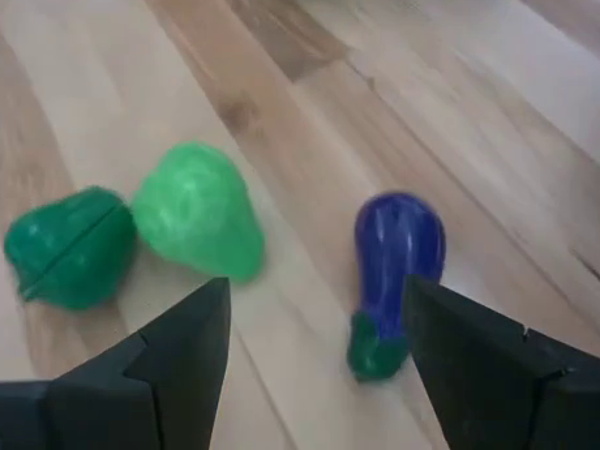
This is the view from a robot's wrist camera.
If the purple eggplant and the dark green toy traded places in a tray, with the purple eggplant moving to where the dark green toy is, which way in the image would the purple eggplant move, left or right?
left
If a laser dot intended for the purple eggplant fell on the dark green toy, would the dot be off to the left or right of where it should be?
left
